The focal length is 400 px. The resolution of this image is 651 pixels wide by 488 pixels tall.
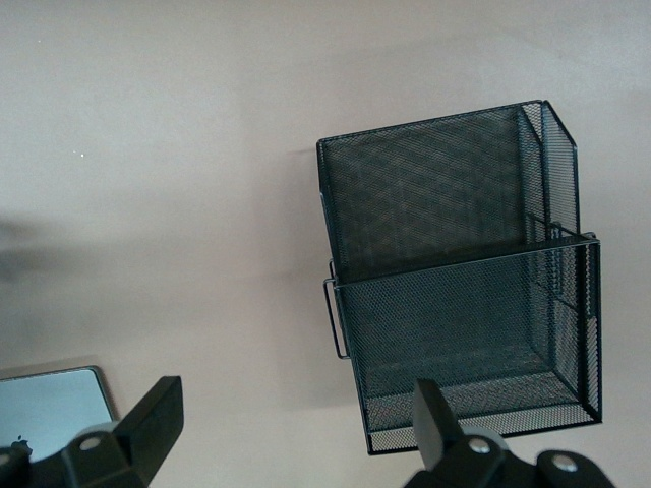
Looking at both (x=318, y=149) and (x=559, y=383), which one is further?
(x=559, y=383)

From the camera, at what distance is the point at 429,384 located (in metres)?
0.14

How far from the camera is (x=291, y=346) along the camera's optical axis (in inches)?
21.97

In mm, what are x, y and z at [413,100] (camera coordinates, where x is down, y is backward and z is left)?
(-177, -476, -104)

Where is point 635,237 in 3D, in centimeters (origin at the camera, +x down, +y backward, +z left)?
(-1.1, -51.0, -40.2)

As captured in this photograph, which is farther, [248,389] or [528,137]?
[248,389]

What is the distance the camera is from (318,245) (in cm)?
52.1

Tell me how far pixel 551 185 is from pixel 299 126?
0.30 meters

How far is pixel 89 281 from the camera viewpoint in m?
0.54

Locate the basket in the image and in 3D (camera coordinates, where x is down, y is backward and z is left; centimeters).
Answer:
(458, 305), at (8.1, -53.3, -17.7)

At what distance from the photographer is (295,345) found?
55.8cm

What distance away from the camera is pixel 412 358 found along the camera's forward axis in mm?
553

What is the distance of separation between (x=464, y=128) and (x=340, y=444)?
0.49 m

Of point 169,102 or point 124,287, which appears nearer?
point 169,102

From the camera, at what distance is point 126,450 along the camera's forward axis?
112 millimetres

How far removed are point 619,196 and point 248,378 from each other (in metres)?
0.56

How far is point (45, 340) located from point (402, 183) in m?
0.55

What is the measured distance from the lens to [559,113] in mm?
476
